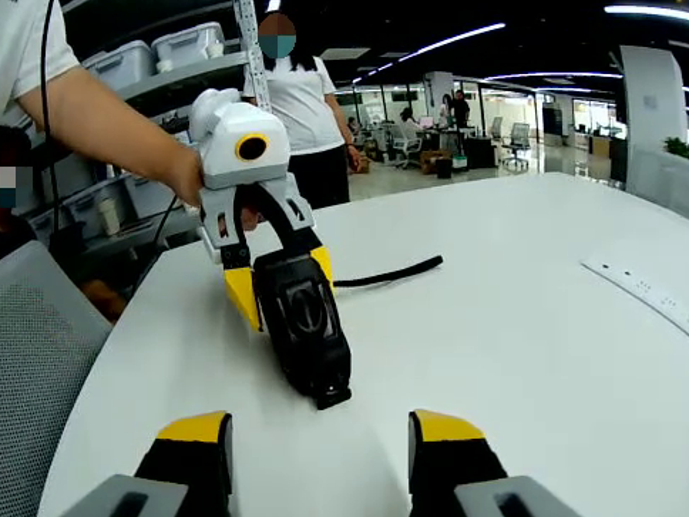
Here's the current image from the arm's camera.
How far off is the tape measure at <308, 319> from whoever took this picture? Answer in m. 0.17
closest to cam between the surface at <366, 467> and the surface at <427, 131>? surface at <366, 467>
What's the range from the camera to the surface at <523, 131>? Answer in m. 4.34
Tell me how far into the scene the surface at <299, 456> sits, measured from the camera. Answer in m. 0.14
